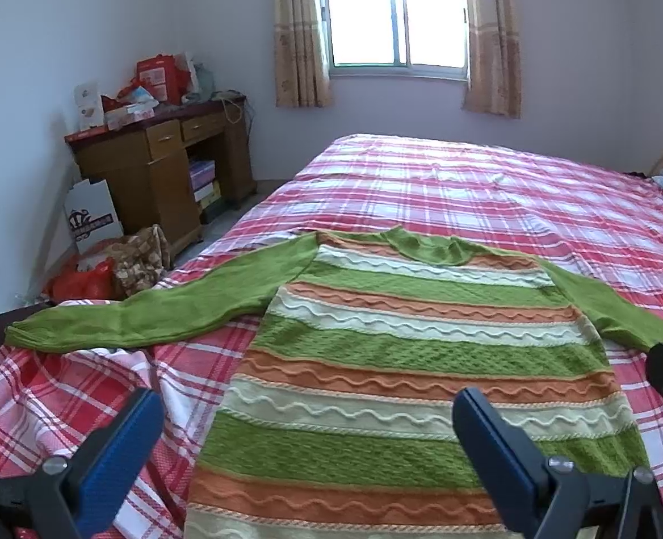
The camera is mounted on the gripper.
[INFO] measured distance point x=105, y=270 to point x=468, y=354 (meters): 1.51
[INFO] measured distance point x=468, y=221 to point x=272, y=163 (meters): 2.04
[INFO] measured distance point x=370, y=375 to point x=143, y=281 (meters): 1.39
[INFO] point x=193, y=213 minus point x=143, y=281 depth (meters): 0.40
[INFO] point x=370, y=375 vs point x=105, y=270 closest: point x=370, y=375
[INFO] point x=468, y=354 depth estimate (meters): 0.32
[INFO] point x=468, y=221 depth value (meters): 0.62
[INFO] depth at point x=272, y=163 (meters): 2.42
